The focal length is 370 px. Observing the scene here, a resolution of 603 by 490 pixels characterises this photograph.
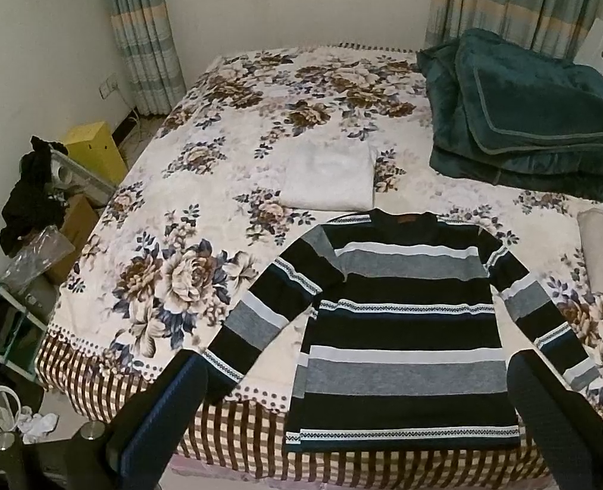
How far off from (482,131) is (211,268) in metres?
0.795

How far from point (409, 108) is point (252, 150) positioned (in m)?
0.594

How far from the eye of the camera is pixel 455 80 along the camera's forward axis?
1.083 metres

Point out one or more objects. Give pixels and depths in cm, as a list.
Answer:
- folded white garment [332,178]: 100.4 cm
- striped sweater [400,324]: 75.0 cm
- bed [210,175]: 111.6 cm
- folded dark green blanket [537,121]: 84.2 cm

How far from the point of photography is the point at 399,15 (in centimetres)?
159.0

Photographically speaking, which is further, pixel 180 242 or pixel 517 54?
pixel 517 54

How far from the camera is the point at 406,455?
58.5 centimetres

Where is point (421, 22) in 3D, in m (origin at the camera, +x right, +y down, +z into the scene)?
(0.584, -1.175, 1.588)

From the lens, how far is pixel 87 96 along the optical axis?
1.848 m

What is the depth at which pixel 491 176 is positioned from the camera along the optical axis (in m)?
0.991

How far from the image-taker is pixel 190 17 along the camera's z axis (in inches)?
72.18

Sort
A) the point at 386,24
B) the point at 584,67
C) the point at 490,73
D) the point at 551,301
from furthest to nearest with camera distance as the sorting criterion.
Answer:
the point at 386,24 → the point at 584,67 → the point at 490,73 → the point at 551,301

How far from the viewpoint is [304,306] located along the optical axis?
2.649 ft

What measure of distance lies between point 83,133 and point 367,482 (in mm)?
2016

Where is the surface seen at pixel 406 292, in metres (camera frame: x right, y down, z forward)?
(0.235, 0.109, 0.798)

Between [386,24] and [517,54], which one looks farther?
[386,24]

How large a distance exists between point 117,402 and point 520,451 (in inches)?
34.18

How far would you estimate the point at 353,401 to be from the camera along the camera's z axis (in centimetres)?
65.8
